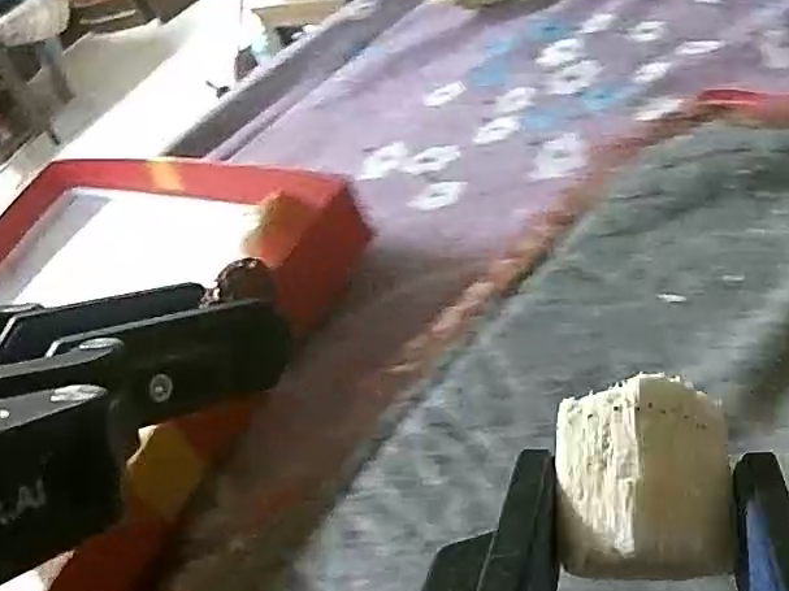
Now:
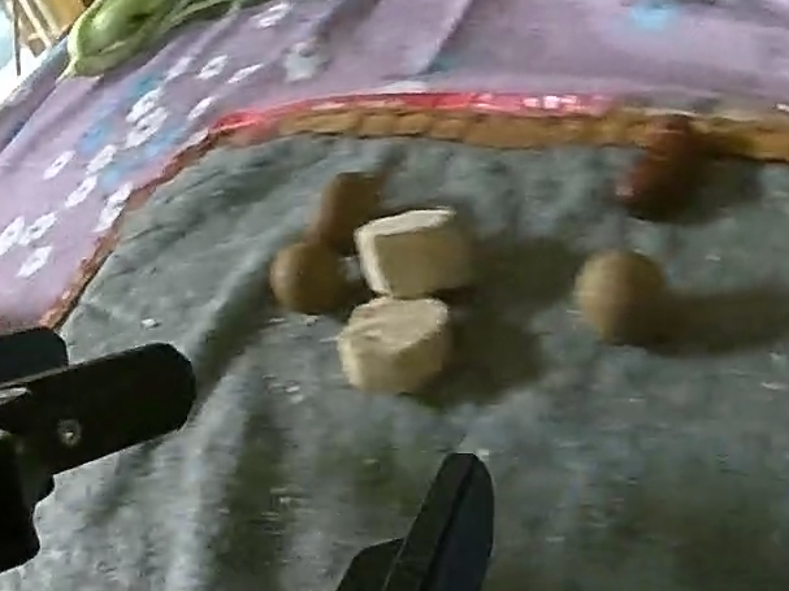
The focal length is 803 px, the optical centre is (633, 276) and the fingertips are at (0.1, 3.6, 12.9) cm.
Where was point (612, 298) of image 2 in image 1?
out of view
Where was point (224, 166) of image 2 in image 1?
[745, 145]
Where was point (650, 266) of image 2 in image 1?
out of view
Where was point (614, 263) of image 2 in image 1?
out of view
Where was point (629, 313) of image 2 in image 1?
out of view
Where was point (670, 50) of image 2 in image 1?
out of view
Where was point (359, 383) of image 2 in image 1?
out of view
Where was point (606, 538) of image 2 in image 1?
out of view
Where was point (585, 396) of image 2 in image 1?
out of view
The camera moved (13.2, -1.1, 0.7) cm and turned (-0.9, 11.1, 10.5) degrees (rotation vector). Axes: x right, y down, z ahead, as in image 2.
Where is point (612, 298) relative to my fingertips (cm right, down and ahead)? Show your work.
Same point in image 1: out of view, so can't triangulate
Depth: about 18.6 cm
Right of the camera = (x - centre x) * depth / focal length = (612 - 633) * 18.6 / 803 = -0.5 cm
Down from the camera = (y - centre y) * depth / focal length = (298 - 276) * 18.6 / 803 = 0.5 cm
Offset = (right, down, depth) - fingertips = (-0.5, 0.5, 18.6) - (0.1, 3.6, 12.9) = (-0.6, -3.1, 5.7) cm
If I closed now, would that point be between the fingertips? no
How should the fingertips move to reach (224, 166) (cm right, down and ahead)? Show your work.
Same point in image 1: (745, 145)
Lens distortion: too large to triangulate
Depth: about 27.8 cm
Right of the camera: about -15.8 cm
Down from the camera: about -4.2 cm
Offset = (right, down, depth) - fingertips = (-15.8, -4.2, 27.8) - (0.1, 3.6, 12.9) = (-15.9, -7.8, 14.9) cm
If I closed now, would that point be between the fingertips? no
